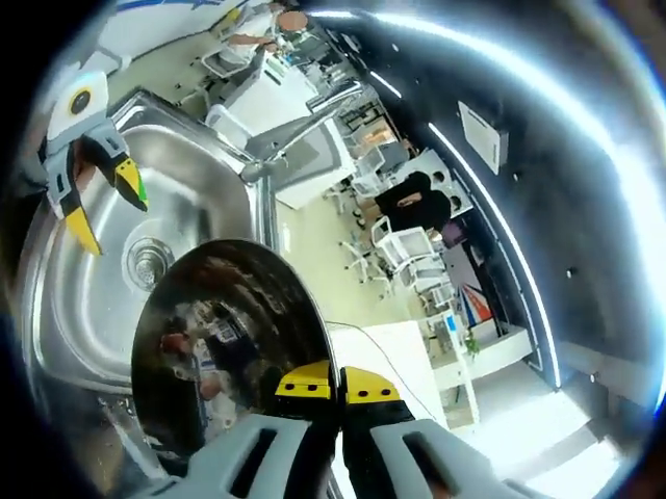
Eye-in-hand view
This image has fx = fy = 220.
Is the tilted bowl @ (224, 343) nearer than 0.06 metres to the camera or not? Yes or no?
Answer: No
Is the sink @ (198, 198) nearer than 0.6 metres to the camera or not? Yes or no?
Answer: Yes
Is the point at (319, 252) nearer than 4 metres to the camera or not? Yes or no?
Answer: Yes
